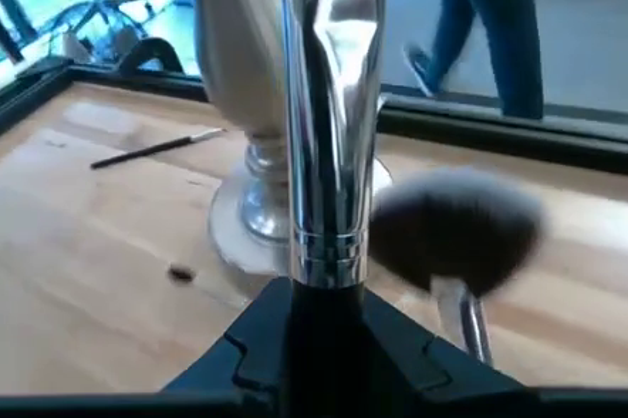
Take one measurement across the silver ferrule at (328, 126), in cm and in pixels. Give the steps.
Physical size ≈ 1.4 cm
Edge pixels: (287, 126), (374, 126)
Size in the image = 374 - 287 = 87 px
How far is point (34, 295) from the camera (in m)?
0.347
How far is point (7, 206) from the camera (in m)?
0.442
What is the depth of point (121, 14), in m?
2.776
